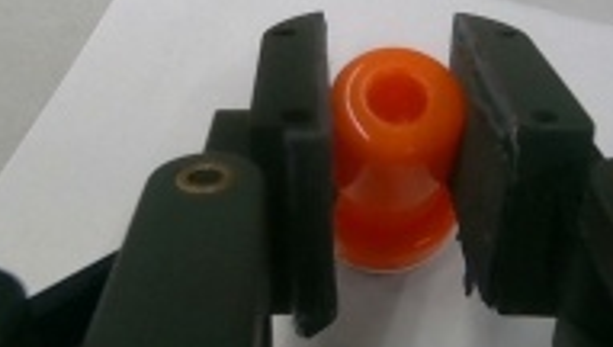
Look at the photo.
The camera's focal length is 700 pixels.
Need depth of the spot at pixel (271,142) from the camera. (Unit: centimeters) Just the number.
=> 7.8
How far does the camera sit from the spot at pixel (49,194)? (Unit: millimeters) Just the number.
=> 120
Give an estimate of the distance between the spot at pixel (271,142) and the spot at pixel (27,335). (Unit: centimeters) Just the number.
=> 3.1
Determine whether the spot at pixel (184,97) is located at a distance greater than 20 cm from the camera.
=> nope
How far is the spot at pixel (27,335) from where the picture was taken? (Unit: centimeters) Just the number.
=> 6.3
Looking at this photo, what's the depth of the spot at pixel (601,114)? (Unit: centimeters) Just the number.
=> 12.5
